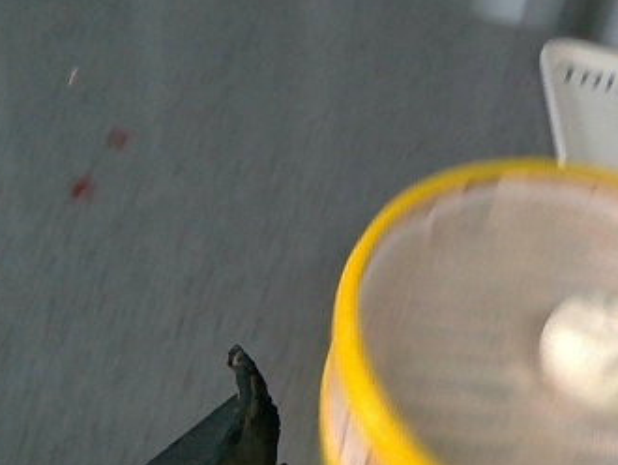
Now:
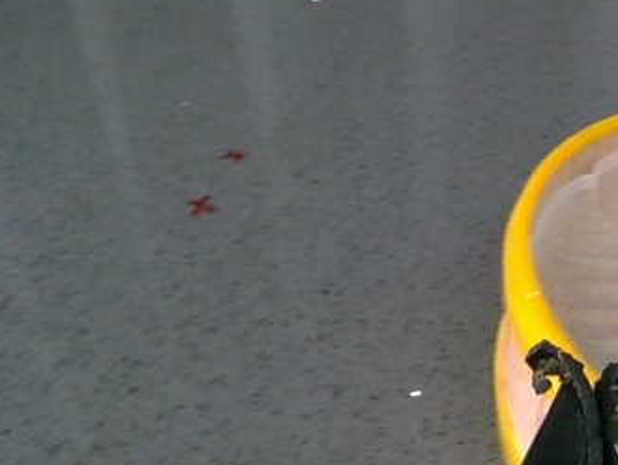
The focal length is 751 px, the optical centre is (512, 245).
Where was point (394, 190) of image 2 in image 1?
[264, 194]
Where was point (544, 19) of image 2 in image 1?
[432, 33]
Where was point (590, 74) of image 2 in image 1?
[463, 98]
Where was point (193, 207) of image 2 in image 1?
[73, 188]
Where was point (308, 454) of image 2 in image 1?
[156, 430]
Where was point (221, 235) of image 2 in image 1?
[98, 220]
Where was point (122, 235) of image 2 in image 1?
[1, 208]
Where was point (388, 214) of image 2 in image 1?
[255, 217]
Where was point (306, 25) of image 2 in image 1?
[202, 4]
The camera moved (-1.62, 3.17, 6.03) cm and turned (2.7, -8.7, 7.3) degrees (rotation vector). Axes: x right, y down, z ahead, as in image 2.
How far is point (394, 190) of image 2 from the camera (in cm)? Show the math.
Match in image 1: (264, 194)
Lens distortion: small
With the camera's turn undone = (264, 194) rotated by (-2.7, 8.7, -7.3) degrees = (383, 254)
Shift in y = 254 - 190 = 64 px
Pixels from centre = 254 - 245 = 9 px
Depth = (focal length × move down - pixels from centre × move ahead) / shift = (751 × 3.17 - 9 × 6.03) / 64 = (2380.67 - 54.27) / 64 = 2326.4 / 64 = 36.4 cm
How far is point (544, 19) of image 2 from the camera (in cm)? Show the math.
Match in image 1: (432, 33)
Lens distortion: small
With the camera's turn undone = (432, 33) rotated by (-2.7, 8.7, -7.3) degrees = (523, 76)
Shift in y = 76 - 19 = 57 px
Pixels from centre = 76 - 245 = -169 px
Depth = (focal length × move down - pixels from centre × move ahead) / shift = (751 × 3.17 - (-169) × 6.03) / 57 = (2380.67 - (-1019.07)) / 57 = 3399.74 / 57 = 59.6 cm
